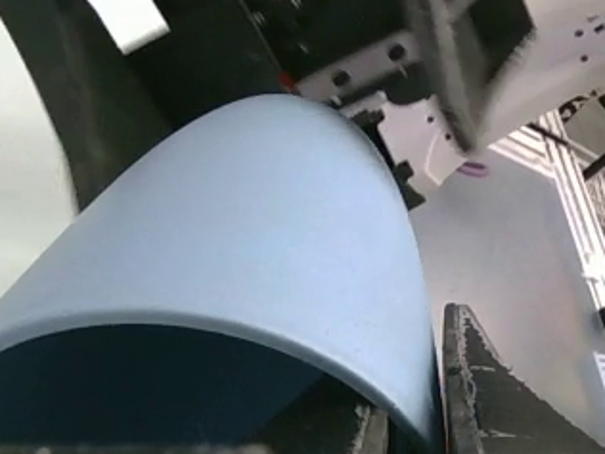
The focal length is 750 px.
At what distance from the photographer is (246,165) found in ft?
0.458

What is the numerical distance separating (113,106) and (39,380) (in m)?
0.109

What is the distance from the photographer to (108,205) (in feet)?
0.422

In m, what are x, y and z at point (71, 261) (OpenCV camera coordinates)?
(-0.032, 0.005, 0.112)

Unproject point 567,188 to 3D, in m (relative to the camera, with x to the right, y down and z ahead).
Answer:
(0.388, -0.056, 1.053)

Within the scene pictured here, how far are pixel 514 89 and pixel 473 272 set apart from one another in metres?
0.339

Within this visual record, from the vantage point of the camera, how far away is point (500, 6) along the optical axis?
0.209 meters

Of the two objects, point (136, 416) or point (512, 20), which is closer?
point (136, 416)

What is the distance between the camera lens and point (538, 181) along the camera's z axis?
1018mm

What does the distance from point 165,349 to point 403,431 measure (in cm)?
8.8

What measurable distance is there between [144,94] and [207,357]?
11.4cm

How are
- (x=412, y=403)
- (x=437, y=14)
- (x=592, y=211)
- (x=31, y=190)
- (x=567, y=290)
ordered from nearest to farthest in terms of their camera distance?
1. (x=412, y=403)
2. (x=437, y=14)
3. (x=31, y=190)
4. (x=567, y=290)
5. (x=592, y=211)

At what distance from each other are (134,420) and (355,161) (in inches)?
2.72

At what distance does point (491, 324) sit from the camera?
0.773 m

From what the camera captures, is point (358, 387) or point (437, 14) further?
point (437, 14)

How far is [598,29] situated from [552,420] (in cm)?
44.6

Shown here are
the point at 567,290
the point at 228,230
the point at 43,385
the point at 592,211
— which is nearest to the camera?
the point at 228,230

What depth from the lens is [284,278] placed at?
0.356 ft

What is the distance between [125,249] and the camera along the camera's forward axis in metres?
0.111

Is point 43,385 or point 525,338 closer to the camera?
point 43,385

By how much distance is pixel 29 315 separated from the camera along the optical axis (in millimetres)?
101

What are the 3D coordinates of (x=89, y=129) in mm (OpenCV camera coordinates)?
(-57, -26, 215)

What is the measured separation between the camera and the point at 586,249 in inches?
38.73
